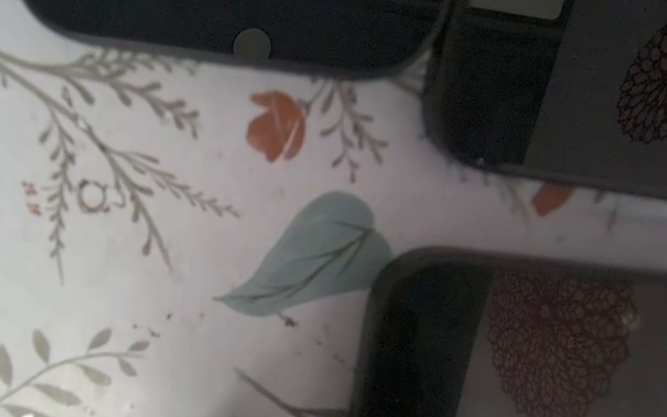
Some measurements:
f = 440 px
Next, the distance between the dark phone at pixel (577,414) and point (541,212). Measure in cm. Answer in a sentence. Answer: Measured in 3D, the distance from the dark phone at pixel (577,414) to point (541,212) is 3.6cm.
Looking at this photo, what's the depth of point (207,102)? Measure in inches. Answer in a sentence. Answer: Point (207,102) sits 3.1in from the camera.
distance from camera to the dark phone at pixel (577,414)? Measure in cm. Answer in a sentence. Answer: From where the picture was taken, the dark phone at pixel (577,414) is about 8.9cm away.
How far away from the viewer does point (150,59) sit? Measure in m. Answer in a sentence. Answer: The distance between the lens and point (150,59) is 0.077m.
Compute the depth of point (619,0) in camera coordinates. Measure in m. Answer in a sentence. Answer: The distance between the lens and point (619,0) is 0.081m.
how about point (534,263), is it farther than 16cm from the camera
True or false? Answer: false
